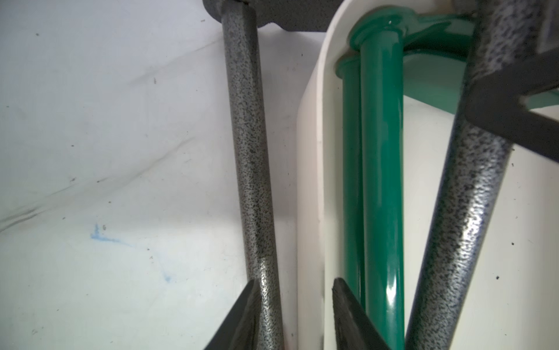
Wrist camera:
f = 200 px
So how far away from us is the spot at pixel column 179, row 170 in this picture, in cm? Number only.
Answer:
14.0
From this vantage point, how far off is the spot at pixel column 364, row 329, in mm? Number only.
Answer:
66
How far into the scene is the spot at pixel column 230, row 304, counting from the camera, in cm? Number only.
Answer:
15.1
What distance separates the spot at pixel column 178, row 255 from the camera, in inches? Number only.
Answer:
5.6
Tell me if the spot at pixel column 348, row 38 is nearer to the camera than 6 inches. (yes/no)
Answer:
yes
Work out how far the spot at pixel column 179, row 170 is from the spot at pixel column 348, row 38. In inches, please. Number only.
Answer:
5.2
